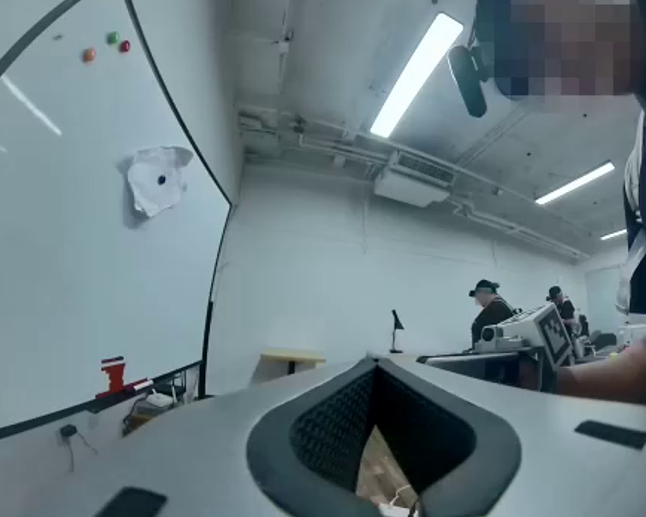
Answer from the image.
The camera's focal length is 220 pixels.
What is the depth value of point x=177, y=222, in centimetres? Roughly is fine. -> It's 85 cm away.
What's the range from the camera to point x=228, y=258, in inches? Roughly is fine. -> The depth is 109 in.
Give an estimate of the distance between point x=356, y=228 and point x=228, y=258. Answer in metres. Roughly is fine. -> Straight line: 1.73 m.
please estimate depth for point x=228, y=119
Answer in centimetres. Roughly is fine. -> Depth: 208 cm.
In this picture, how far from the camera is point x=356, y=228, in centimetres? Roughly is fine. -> Roughly 314 cm.
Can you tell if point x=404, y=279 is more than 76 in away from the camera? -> Yes
